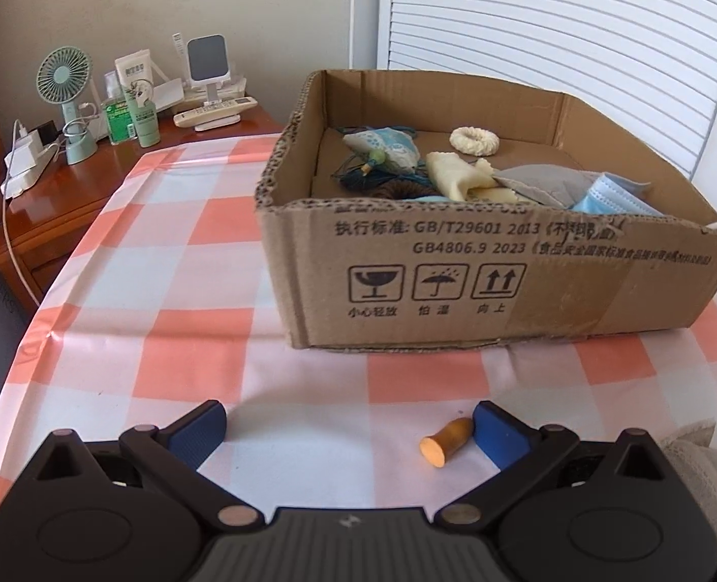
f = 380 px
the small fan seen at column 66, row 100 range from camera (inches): 17
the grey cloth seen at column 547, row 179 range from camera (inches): 8
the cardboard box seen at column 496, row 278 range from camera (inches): 6
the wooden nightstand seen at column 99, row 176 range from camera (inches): 17
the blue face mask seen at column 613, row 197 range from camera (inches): 6
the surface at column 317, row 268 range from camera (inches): 5
